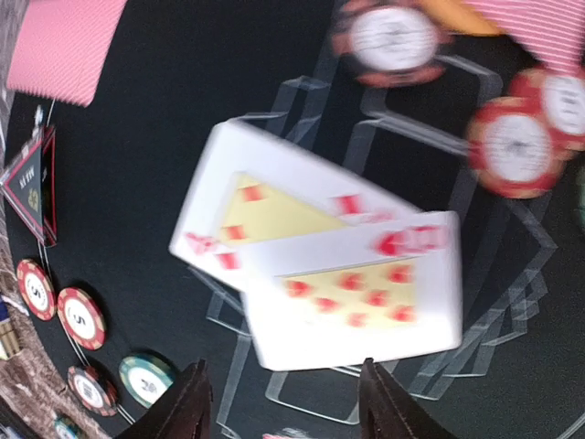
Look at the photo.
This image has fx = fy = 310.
In the image from the wrist camera, what shift lines the gripper up on the green chip located at x=147, y=377? -> About 0.076 m to the left and 0.055 m down.
The card located at x=260, y=189 sideways from the fingers: how far? -> For the card located at x=260, y=189: 0.010 m to the left.
What's the image-vertical offset of the card located at x=260, y=189 from the gripper's line in the wrist camera? -> Offset is 0.045 m up.
How far forward must the end effector still travel before its fingertips draw level with the green chip located at x=147, y=377? -> The green chip located at x=147, y=377: 0.034 m.
